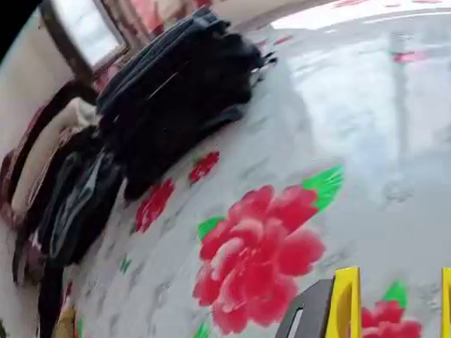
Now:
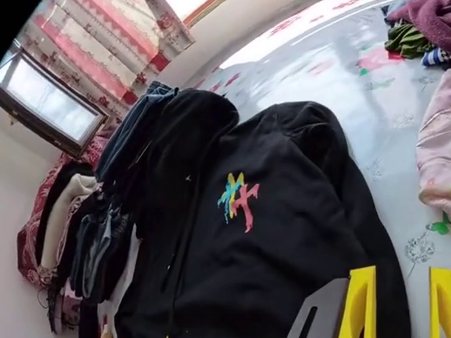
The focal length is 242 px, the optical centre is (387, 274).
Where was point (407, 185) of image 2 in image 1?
out of view
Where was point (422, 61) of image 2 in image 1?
out of view
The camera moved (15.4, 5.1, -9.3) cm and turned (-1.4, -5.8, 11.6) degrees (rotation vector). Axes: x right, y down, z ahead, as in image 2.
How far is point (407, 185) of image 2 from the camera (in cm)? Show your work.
In image 1: out of view, so can't triangulate
Depth by eye ≈ 29.9 cm
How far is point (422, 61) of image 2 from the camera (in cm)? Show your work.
In image 1: out of view, so can't triangulate
Depth by eye ≈ 35.9 cm
